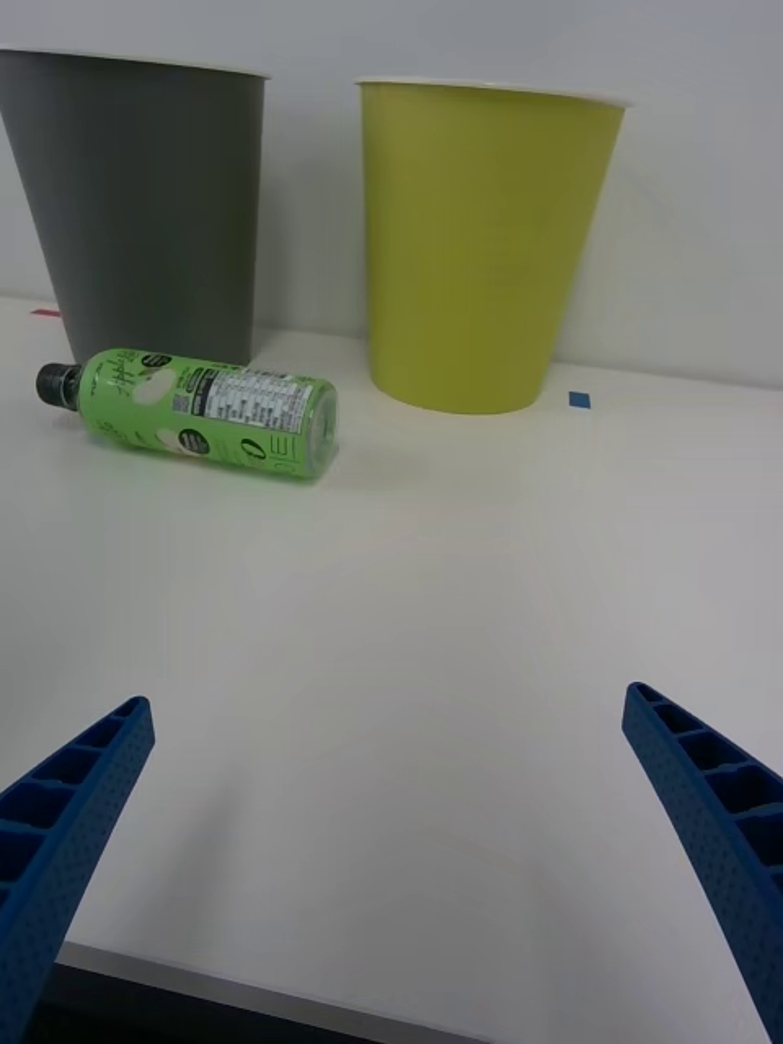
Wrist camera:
grip width for the bright green plastic bottle at pixel x=198, y=411:
2.5 in
real length of the bright green plastic bottle at pixel x=198, y=411:
8.2 in
camera-to-light green bin at pixel x=480, y=247 distance:
17.8 in
